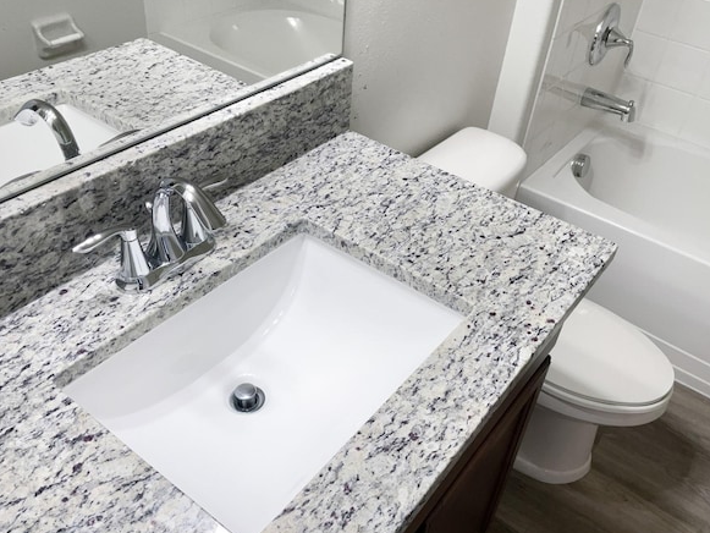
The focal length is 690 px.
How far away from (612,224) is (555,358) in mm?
569

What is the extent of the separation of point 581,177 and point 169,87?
5.49 ft

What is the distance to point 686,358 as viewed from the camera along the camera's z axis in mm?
2027

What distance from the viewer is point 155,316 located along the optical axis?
35.7 inches

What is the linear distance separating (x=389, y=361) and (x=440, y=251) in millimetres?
182

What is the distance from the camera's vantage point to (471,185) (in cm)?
119

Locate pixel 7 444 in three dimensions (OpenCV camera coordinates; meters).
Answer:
(-0.37, 0.19, 0.74)

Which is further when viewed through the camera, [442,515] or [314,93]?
[314,93]

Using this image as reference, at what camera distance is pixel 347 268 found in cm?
107

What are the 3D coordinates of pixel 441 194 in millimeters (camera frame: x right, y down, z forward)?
(147, -121, 1159)

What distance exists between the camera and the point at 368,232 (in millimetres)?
1058

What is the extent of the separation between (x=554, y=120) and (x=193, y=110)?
1395mm

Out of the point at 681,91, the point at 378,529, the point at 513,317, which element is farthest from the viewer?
the point at 681,91

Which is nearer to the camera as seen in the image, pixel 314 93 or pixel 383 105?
pixel 314 93

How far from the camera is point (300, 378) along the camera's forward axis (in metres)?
1.00

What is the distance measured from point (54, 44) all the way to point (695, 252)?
170cm

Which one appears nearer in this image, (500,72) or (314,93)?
(314,93)

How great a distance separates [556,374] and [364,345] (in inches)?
27.7

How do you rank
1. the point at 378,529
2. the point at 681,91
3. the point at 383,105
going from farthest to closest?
1. the point at 681,91
2. the point at 383,105
3. the point at 378,529

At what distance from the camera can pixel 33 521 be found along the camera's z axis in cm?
67

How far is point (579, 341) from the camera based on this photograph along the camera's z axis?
164 centimetres

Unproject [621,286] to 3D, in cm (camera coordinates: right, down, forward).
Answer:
(80, 6, 205)

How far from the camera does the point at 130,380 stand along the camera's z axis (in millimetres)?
901
